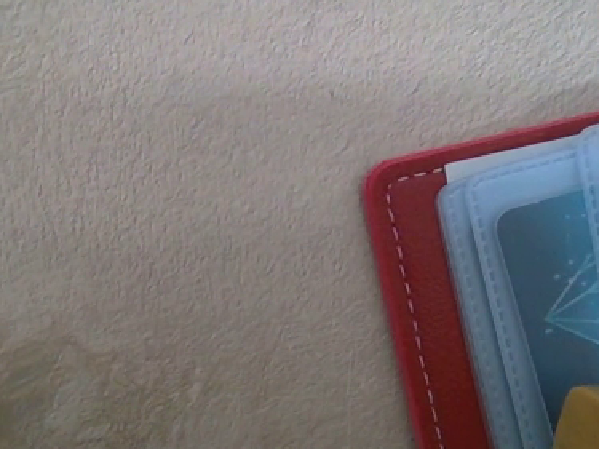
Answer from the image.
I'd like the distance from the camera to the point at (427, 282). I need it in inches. 4.0
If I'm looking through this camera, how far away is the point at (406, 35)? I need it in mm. 101
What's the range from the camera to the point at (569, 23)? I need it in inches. 4.1
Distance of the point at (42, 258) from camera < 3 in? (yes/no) No.
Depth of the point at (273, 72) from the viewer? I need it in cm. 9.7
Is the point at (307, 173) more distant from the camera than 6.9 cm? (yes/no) Yes.
